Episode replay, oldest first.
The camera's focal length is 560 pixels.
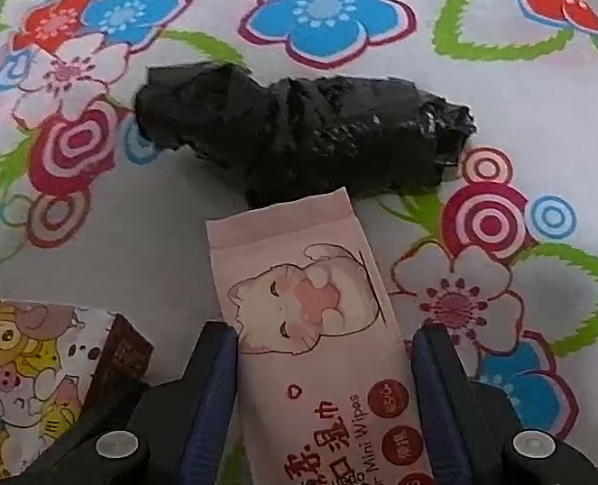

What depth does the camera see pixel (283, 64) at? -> 22.2 centimetres.
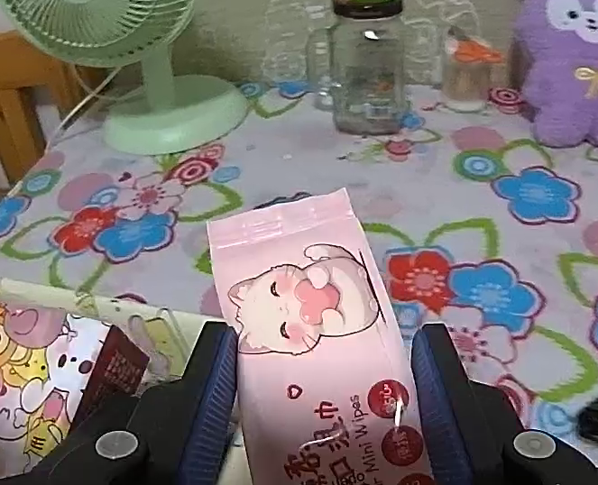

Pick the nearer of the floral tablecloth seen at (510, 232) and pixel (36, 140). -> Closer: the floral tablecloth seen at (510, 232)
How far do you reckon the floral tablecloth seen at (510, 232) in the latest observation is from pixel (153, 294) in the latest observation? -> Straight line: 28.4 centimetres.
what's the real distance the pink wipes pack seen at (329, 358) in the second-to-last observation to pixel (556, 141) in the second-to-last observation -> Roughly 11.7 centimetres in a straight line.
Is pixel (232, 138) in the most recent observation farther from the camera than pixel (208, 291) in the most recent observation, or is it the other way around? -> Pixel (232, 138) in the most recent observation is deeper.
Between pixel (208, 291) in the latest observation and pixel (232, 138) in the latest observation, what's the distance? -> I get 23.1 centimetres.
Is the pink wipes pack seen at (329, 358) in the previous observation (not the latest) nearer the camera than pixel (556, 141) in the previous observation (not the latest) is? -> yes
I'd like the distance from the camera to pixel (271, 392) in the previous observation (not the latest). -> Somewhere near 11.7 centimetres.
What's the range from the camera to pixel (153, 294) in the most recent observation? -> Looks like 40.9 centimetres.
